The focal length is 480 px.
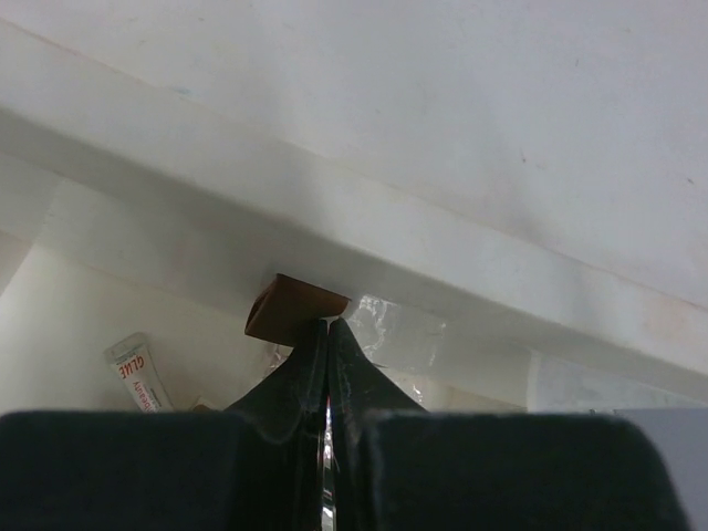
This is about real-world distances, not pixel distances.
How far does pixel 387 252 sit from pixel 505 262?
0.096 feet

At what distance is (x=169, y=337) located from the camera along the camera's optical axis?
252mm

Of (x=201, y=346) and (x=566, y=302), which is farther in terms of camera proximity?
(x=201, y=346)

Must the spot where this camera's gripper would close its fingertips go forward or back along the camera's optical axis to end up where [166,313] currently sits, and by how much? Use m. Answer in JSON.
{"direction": "forward", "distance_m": 0.105}

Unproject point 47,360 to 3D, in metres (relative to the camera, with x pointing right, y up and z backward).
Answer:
(-0.161, -0.049, -0.240)

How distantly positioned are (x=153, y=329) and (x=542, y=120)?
21.6cm

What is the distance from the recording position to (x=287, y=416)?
0.246ft

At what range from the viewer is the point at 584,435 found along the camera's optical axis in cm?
3.3

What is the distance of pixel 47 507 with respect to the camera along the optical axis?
2.9 cm

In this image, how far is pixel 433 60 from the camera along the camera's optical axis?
198 millimetres

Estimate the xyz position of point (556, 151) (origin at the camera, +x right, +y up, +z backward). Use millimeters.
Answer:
(84, 48, -204)

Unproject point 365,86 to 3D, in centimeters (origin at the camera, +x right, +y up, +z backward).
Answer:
(0.4, 6.9, -18.6)

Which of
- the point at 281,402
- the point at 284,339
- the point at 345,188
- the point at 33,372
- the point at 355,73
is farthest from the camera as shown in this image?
the point at 33,372

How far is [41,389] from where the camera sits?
0.235 m

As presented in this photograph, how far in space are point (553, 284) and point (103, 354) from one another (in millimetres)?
226

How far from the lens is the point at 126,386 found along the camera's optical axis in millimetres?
245

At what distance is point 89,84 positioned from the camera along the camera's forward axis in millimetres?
93

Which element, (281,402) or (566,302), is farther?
(566,302)

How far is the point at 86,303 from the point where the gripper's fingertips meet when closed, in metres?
0.168

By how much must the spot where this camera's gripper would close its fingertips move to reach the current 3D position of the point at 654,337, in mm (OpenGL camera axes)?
(81, 2, 30)

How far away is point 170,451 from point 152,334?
24.1 centimetres

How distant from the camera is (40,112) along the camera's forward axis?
89 millimetres

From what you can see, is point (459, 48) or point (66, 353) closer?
point (459, 48)

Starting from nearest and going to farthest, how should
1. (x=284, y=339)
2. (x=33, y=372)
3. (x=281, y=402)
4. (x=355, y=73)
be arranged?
(x=281, y=402), (x=284, y=339), (x=355, y=73), (x=33, y=372)

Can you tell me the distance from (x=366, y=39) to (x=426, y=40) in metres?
0.026

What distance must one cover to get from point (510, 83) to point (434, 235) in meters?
0.125

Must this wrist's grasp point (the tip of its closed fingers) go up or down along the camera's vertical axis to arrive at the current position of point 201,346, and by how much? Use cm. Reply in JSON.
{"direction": "down", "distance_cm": 2.4}
